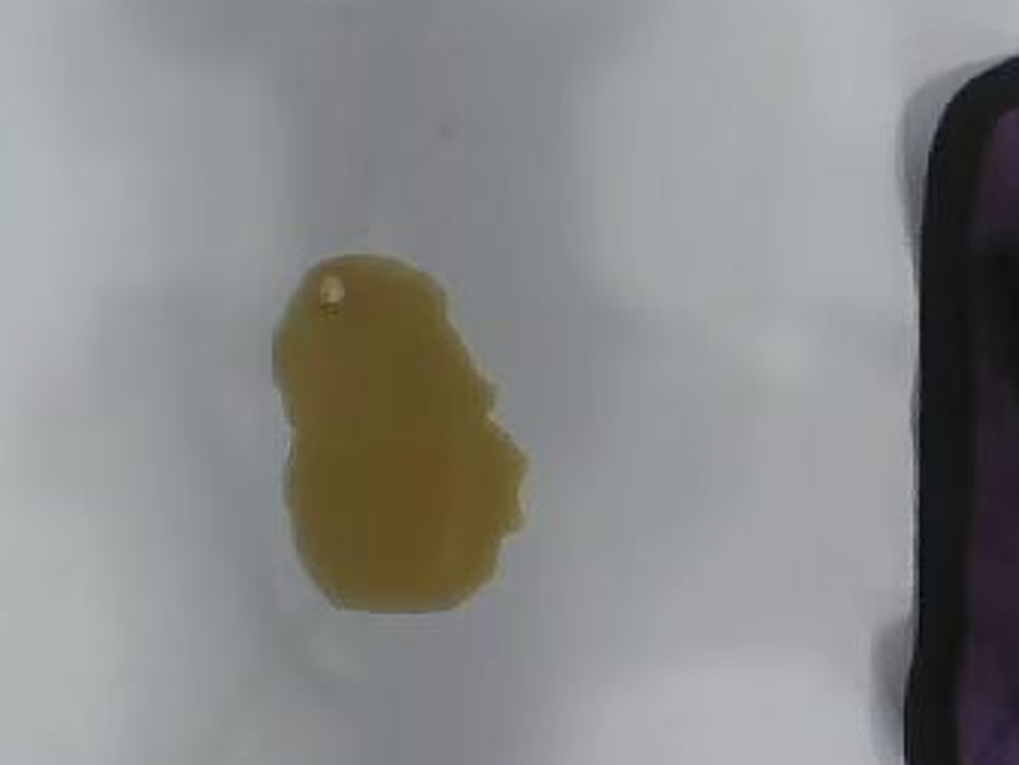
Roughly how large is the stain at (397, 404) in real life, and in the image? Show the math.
Physical size ≈ 7.0 cm
Endpoints: (384, 258), (417, 607)
Size in pixels = √((417 − 384)² + (607 − 258)²) = 351 px
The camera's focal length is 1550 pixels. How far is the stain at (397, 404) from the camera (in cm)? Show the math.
Depth = focal length × physical size ÷ size in pixels = 1550 × 7.0 ÷ 351 = 30.9 cm
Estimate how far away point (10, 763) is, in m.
0.331
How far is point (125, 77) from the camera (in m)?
0.325
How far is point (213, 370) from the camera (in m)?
0.320
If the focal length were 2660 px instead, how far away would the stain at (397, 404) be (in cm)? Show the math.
Depth = focal length × physical size ÷ size in pixels = 2660 × 7.0 ÷ 351 = 53.0 cm
